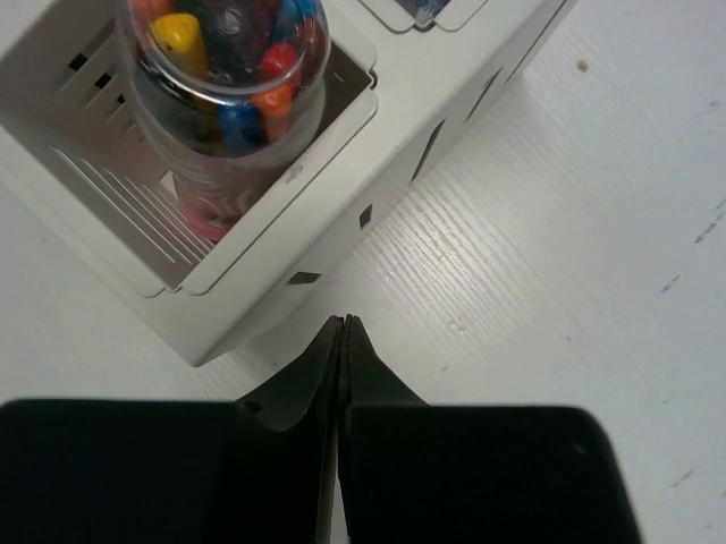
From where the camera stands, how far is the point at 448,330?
241 millimetres

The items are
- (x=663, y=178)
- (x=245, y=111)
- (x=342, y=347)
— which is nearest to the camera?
(x=245, y=111)

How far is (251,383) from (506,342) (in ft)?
0.460

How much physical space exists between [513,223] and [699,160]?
10.8 cm

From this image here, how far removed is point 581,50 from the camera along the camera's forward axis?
24.1cm

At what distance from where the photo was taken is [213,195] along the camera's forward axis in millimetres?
133

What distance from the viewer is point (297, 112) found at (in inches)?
3.96

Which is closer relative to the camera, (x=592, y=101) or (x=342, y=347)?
(x=342, y=347)

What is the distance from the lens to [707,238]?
0.239m

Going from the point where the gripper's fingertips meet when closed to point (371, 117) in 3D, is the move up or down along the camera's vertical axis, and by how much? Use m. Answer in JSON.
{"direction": "up", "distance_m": 0.058}

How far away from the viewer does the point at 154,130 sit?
4.16 inches

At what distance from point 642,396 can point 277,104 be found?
0.802ft

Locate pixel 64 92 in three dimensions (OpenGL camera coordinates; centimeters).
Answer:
(-9.1, 5.7, -13.3)

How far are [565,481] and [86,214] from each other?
0.121 m

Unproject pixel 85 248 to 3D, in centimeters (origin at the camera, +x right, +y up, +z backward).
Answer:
(-7.1, 0.8, -11.2)

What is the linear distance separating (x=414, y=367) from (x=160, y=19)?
0.194 meters

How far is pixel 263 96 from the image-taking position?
0.309 feet

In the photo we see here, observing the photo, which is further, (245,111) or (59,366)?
(59,366)

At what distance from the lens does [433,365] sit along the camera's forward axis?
24.0 centimetres

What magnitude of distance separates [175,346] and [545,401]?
200 mm

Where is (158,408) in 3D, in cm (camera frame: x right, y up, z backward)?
(-1.6, -1.0, -3.4)

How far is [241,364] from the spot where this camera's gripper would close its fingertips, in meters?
0.114

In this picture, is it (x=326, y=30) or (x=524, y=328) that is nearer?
(x=326, y=30)

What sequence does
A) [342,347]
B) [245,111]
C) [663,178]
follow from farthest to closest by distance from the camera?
[663,178] > [342,347] > [245,111]

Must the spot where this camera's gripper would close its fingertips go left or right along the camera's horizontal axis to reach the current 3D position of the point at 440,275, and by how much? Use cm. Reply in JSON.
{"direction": "right", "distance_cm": 4.8}

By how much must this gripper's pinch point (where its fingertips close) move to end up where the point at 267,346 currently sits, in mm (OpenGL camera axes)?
(-46, -20, -92)

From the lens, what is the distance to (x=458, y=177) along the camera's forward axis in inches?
9.50
